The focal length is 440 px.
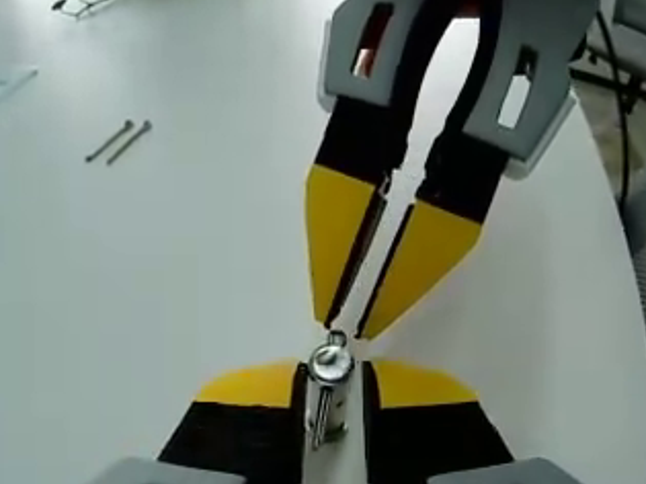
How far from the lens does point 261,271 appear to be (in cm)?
22.4

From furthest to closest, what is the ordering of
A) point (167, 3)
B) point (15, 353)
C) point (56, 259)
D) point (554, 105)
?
point (167, 3), point (56, 259), point (15, 353), point (554, 105)

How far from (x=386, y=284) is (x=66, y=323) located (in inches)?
6.66

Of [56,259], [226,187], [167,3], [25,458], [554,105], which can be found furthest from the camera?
[167,3]

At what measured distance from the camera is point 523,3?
0.107 meters

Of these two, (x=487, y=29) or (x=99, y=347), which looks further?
(x=99, y=347)

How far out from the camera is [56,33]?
18.16 inches

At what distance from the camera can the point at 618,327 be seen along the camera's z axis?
7.73 inches

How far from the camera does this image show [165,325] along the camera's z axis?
0.200 m

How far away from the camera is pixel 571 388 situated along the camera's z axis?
17.7 centimetres

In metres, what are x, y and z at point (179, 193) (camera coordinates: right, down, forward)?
(-0.090, -0.028, 0.261)

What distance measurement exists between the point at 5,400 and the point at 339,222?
18.7 centimetres

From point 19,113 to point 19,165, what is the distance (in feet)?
0.300

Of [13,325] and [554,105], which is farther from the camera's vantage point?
[13,325]

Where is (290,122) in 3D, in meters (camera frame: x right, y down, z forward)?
(-0.025, -0.089, 0.315)

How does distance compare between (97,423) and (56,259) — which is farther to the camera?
(56,259)

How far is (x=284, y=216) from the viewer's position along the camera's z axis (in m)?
0.250

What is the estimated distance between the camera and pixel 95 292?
0.210 m

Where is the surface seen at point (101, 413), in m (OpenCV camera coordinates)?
(-0.098, 0.081, 0.167)

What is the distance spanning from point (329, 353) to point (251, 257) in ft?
0.371

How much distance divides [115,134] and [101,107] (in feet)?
0.168

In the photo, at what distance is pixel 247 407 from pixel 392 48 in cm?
10.4

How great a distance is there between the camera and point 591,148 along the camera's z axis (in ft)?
0.993
